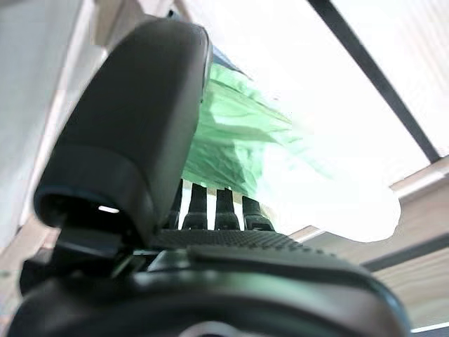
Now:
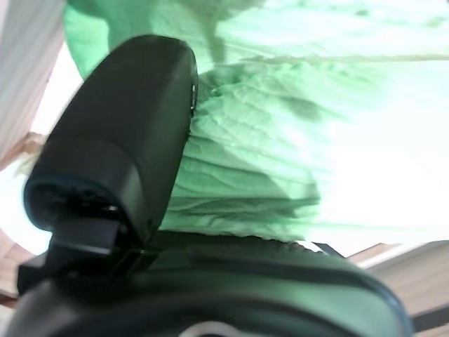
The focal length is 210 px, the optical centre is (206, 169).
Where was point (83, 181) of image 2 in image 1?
on the gripper
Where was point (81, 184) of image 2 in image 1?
on the gripper
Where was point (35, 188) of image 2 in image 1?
on the gripper
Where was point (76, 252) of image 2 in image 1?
on the gripper
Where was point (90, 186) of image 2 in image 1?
on the gripper
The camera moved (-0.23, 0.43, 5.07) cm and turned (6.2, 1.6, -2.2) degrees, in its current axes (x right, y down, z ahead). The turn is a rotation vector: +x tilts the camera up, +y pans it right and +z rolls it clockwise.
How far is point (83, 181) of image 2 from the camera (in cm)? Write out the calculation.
Match in image 1: it moves with the camera, so can't triangulate
Estimated depth ≈ 5.1 cm
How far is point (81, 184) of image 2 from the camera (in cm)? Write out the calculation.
Match in image 1: it moves with the camera, so can't triangulate
Estimated depth ≈ 5.2 cm
